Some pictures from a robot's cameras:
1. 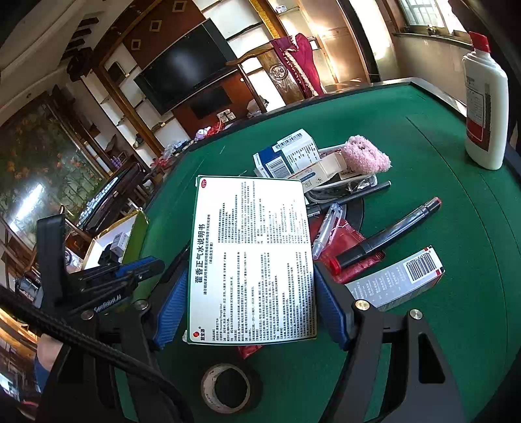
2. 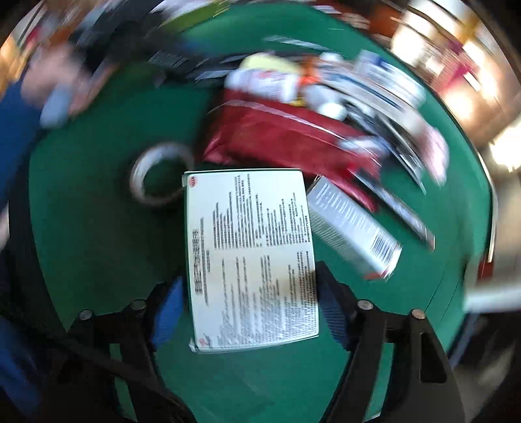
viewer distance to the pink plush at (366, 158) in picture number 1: 0.180 m
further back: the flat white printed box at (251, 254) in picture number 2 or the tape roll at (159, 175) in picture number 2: the tape roll
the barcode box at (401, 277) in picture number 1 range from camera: 0.111 m
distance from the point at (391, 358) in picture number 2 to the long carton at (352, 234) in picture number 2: 0.154 m
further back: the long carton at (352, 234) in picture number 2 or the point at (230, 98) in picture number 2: the point at (230, 98) in picture number 2
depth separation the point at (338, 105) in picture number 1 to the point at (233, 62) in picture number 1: 0.452 m
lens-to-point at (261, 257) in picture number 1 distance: 0.107 m
